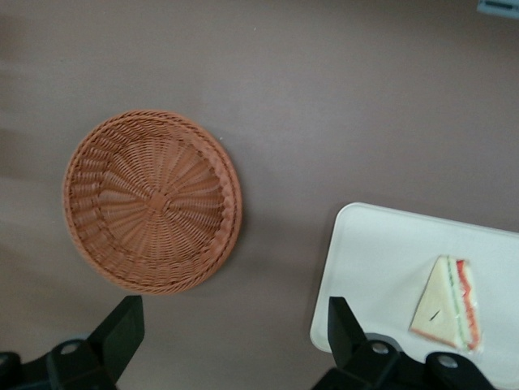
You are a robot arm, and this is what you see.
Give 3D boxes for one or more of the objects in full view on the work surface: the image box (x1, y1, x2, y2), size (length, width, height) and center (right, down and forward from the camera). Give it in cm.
1. round wicker basket: [64, 110, 242, 294]; [28.2, 28.0, 6.0]; [-16.8, 1.4, 51.8] cm

